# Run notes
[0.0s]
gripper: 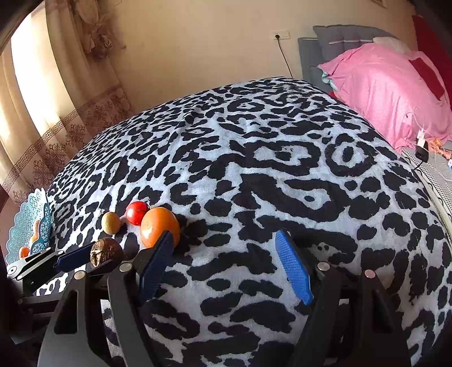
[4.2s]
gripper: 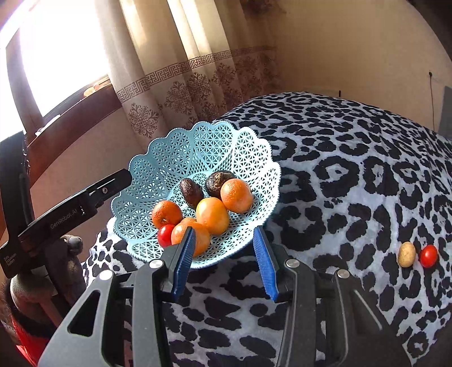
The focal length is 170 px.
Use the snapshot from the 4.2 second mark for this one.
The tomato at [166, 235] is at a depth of 17.4 cm.
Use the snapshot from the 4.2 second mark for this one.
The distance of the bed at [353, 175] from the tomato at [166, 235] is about 25.4 cm.
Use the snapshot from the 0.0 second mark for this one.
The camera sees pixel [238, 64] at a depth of 126.4 cm.
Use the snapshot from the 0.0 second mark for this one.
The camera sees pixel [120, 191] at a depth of 22.4 cm.
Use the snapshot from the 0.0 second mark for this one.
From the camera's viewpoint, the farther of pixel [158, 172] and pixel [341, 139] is pixel [158, 172].
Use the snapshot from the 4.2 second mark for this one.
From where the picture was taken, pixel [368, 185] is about 17.8 cm away.
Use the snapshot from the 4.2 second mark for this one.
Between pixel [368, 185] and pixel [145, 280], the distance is 26.2 cm.
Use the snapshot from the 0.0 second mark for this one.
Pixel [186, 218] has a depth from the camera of 16.7 cm.
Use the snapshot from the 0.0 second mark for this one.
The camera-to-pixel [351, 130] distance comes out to 18.9 cm.
